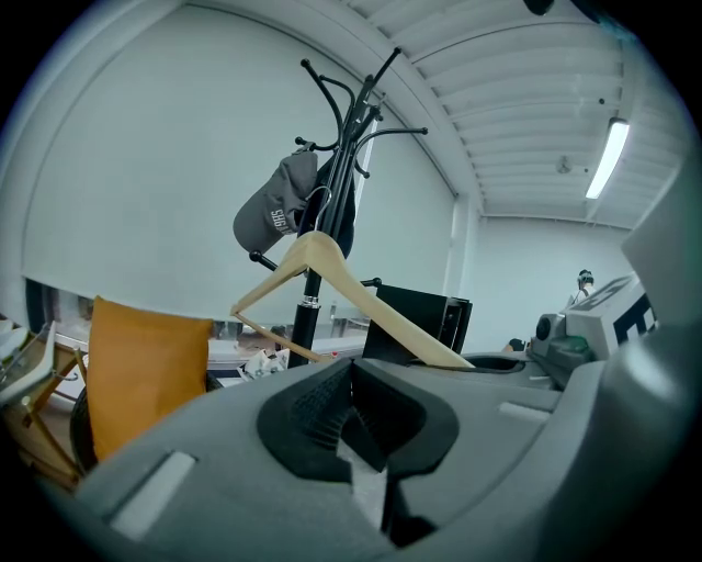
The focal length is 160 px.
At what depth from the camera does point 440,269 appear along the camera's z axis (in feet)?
6.391

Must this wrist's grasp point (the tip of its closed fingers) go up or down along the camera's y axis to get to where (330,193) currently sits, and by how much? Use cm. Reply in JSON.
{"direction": "up", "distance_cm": 24.2}

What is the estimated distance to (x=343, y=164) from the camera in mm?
344

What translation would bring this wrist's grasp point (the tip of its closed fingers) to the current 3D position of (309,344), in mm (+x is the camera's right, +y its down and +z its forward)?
(-99, 93, 243)

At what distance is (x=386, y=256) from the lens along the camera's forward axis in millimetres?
1218

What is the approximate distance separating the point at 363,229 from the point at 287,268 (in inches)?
35.21

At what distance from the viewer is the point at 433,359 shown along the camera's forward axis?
11.1 centimetres

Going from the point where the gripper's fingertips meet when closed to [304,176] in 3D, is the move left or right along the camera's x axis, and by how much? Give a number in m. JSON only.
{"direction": "left", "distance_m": 0.109}

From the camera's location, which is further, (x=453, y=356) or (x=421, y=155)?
(x=421, y=155)

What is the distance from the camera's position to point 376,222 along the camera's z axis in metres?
1.107

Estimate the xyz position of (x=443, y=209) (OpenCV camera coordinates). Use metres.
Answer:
(1.198, -0.904, 1.872)

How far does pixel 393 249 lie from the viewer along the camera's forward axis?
1.262 metres

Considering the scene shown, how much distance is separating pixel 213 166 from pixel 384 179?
1.067 metres

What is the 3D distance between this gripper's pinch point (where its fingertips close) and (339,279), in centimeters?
8.3

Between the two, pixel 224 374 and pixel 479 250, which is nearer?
pixel 224 374

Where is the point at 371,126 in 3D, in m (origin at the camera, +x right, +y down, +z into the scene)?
(0.154, -1.129, 0.962)

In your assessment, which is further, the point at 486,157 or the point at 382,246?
the point at 486,157

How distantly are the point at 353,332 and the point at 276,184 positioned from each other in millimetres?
1289

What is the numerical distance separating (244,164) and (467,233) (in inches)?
100.90

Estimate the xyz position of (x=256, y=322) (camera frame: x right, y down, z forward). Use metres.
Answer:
(-0.427, 0.195, 0.680)

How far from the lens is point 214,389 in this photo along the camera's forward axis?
37.2 centimetres

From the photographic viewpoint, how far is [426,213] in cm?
156.5

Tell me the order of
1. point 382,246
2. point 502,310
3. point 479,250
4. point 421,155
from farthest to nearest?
point 479,250 → point 502,310 → point 421,155 → point 382,246

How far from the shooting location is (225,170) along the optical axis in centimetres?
50.9

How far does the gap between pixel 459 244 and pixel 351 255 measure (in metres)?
1.880

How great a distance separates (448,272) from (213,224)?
2463 mm

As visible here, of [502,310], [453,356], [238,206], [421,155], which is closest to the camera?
[453,356]
